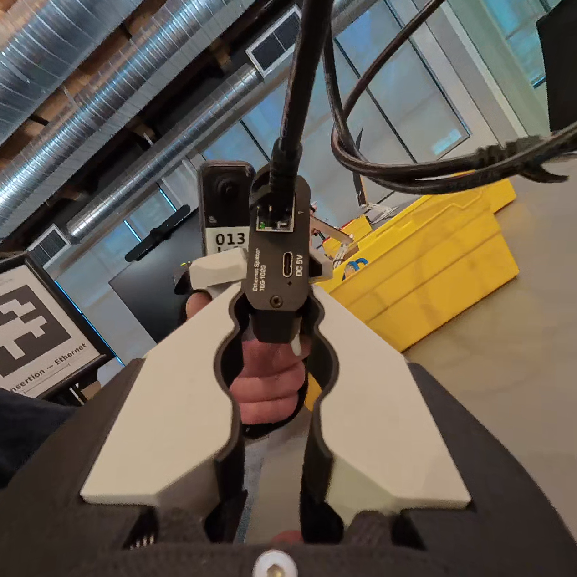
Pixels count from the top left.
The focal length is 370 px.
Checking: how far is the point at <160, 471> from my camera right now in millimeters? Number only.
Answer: 63
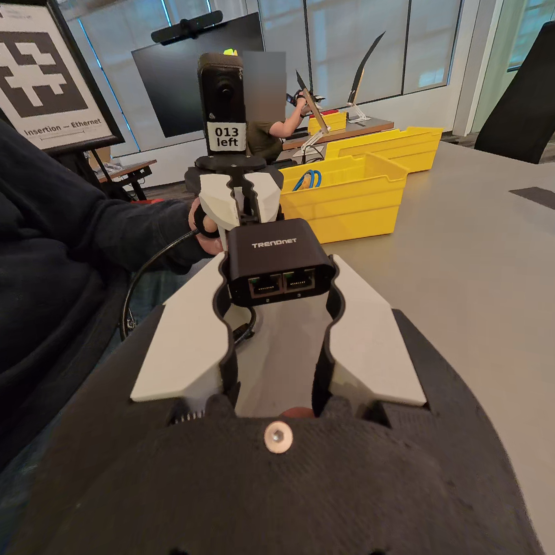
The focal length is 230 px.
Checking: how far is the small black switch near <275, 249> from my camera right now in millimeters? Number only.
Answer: 123
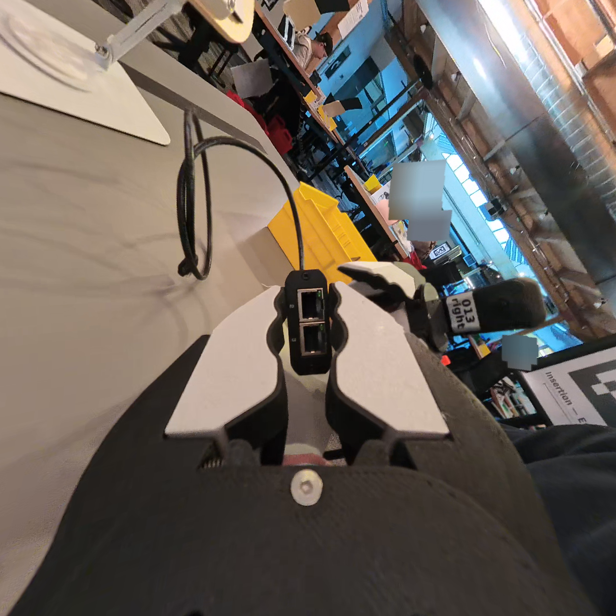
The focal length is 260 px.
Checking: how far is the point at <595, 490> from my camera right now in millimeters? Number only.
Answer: 261
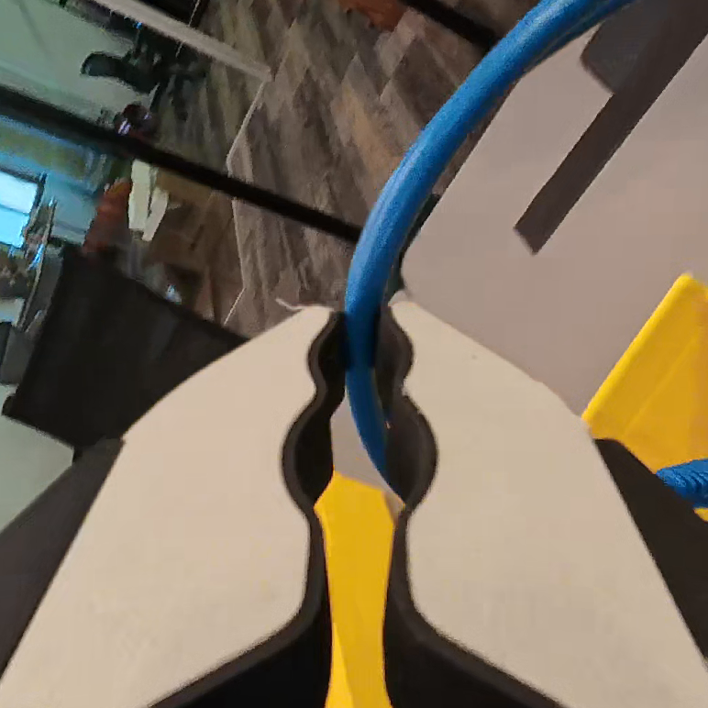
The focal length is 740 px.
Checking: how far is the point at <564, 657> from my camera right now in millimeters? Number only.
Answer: 67
